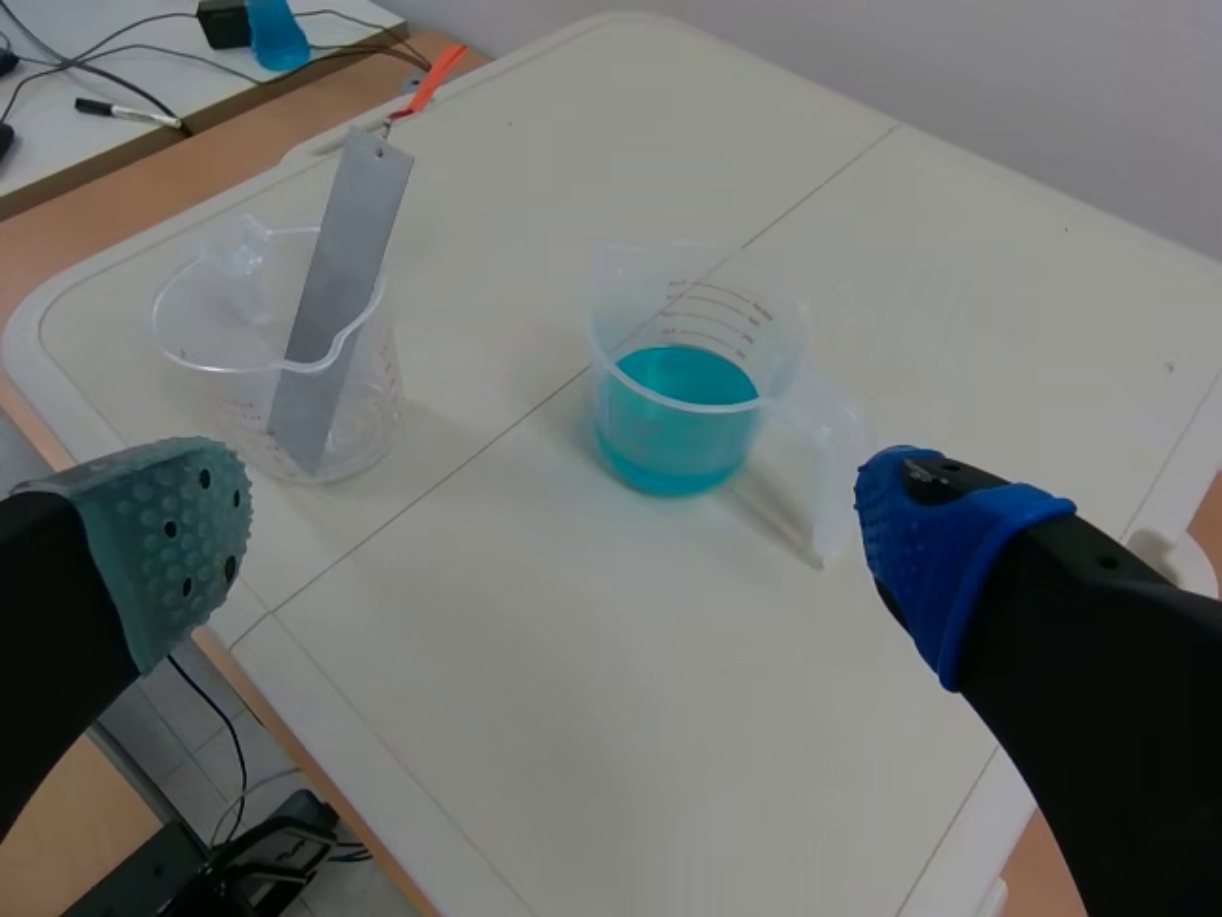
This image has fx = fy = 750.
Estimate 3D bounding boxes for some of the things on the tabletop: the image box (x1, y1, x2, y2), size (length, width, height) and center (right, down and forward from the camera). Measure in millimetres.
clear plastic beaker: [153, 218, 403, 483]; [97, 78, 86]; [-144, -40, 338] mm
clear plastic beaker: [588, 243, 874, 560]; [133, 88, 81]; [52, -29, 336] mm

